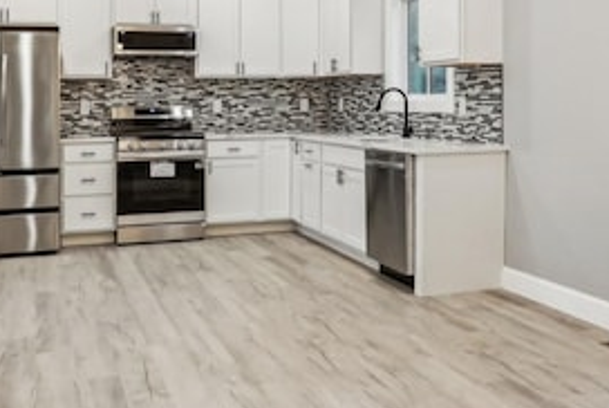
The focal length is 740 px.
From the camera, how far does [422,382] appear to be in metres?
3.18

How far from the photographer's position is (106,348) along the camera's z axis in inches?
141

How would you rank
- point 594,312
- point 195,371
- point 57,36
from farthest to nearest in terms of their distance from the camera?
point 57,36 → point 594,312 → point 195,371

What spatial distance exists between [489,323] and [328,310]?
0.86m

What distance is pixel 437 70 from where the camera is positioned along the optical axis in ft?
17.5

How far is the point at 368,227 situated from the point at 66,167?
249cm

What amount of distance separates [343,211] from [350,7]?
174 cm

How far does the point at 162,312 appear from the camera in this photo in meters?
4.17

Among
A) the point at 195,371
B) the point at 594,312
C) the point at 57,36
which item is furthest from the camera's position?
the point at 57,36

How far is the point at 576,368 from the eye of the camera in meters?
3.34

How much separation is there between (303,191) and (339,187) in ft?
2.48

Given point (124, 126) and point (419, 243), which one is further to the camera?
point (124, 126)

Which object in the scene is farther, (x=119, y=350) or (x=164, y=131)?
(x=164, y=131)

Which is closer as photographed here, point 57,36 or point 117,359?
point 117,359

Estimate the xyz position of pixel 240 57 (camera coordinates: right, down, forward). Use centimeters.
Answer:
(-57, -131, 645)

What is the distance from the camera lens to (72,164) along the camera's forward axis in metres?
5.82

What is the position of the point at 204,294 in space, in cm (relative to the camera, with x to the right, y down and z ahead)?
(-61, 53, 454)

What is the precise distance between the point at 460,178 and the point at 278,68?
2.61 m

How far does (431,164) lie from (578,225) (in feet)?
2.84

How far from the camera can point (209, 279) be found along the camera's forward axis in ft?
16.2

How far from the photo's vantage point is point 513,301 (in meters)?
4.39

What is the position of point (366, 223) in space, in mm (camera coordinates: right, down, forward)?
(407, 112, 5056)

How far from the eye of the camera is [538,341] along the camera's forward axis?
12.1 feet
